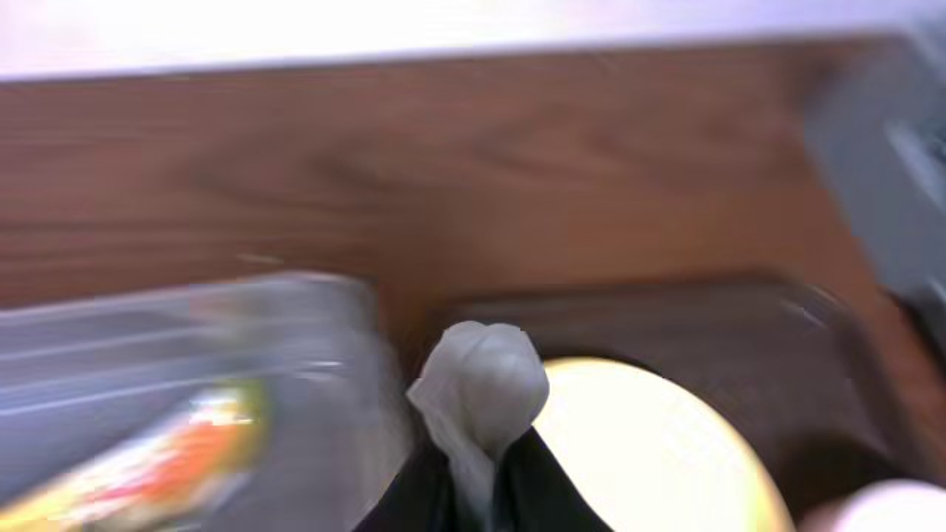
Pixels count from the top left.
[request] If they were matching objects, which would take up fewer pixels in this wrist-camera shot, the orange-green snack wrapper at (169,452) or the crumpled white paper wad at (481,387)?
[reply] the orange-green snack wrapper
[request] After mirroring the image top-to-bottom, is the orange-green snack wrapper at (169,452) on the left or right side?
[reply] left
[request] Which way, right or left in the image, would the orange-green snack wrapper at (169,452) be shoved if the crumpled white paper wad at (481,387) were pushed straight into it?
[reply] left
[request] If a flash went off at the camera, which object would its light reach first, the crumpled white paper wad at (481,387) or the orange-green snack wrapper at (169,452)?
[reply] the crumpled white paper wad
